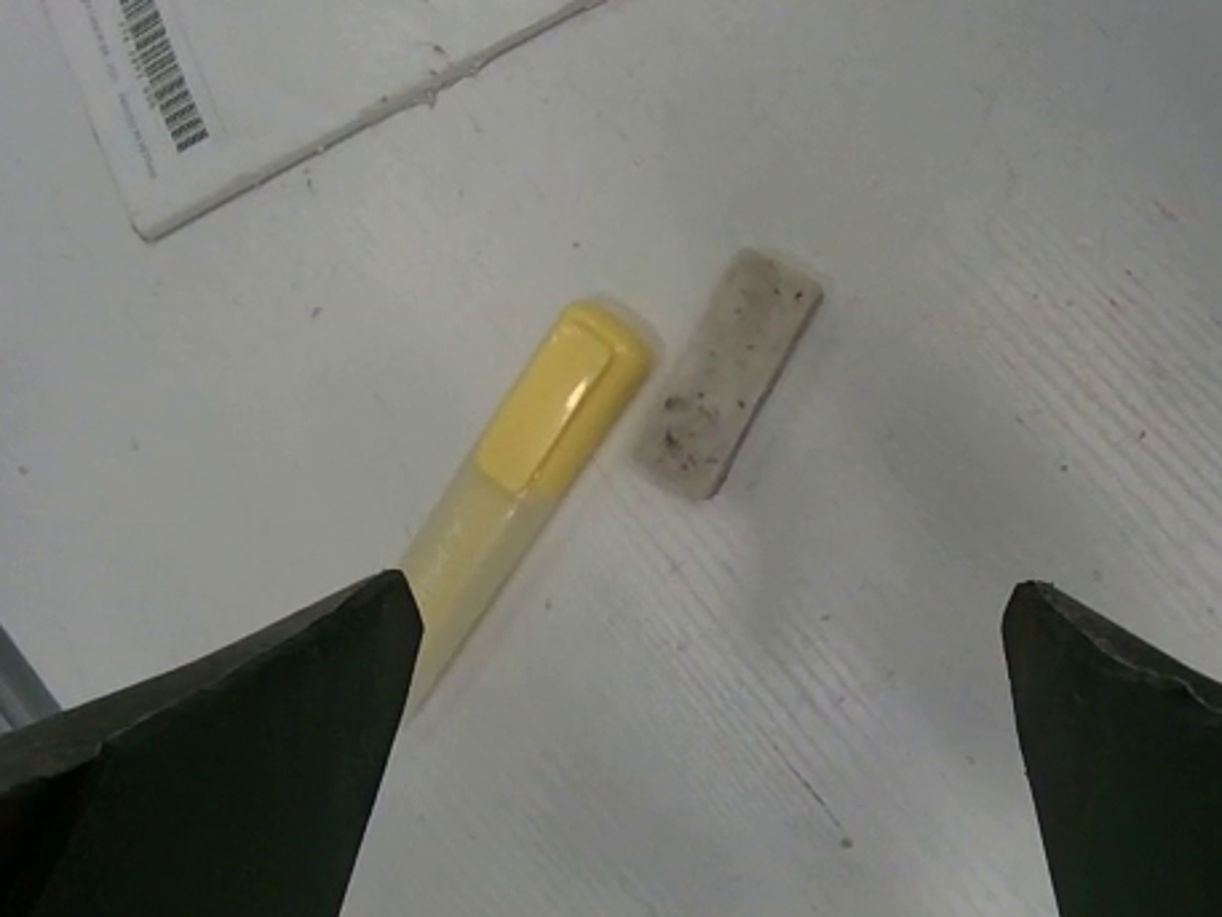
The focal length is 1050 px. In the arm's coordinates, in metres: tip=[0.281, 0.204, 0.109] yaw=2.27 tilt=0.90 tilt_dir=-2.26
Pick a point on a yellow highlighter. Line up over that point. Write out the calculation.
Yellow highlighter: pixel (576, 386)
Going straight down, the gripper lands at: (812, 558)
Gap right in the image ≈ -0.052 m
Gap up in the image ≈ 0.038 m
Image right, in the arm's axes = (cos(yaw), sin(yaw)) = (cos(2.27), sin(2.27)) = (-0.644, 0.765)
Image up, in the arm's axes = (-sin(yaw), cos(yaw)) = (-0.765, -0.644)
Move = gap right × image right + gap up × image up = -0.052 × (-0.644, 0.765) + 0.038 × (-0.765, -0.644) = (0.004, -0.064) m
Target = tip + move = (0.281, 0.204) + (0.004, -0.064) = (0.285, 0.140) m
Length of the move = √(0.004² + (-0.064)²) = 0.064 m
Lined up already (within 0.02 m)? 0.064 ≥ 0.02, so no
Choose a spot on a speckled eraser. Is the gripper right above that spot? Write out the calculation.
Speckled eraser: pixel (760, 311)
Going straight down, the gripper lands at: (812, 558)
Gap right in the image ≈ -0.010 m
Gap up in the image ≈ 0.054 m
Image right, in the arm's axes = (cos(yaw), sin(yaw)) = (cos(2.27), sin(2.27)) = (-0.644, 0.765)
Image up, in the arm's axes = (-sin(yaw), cos(yaw)) = (-0.765, -0.644)
Move = gap right × image right + gap up × image up = -0.010 × (-0.644, 0.765) + 0.054 × (-0.765, -0.644) = (-0.035, -0.042) m
Target = tip + move = (0.281, 0.204) + (-0.035, -0.042) = (0.246, 0.162) m
Length of the move = √((-0.035)² + (-0.042)²) = 0.055 m
Lined up (within 0.02 m)? 0.055 ≥ 0.02, so no
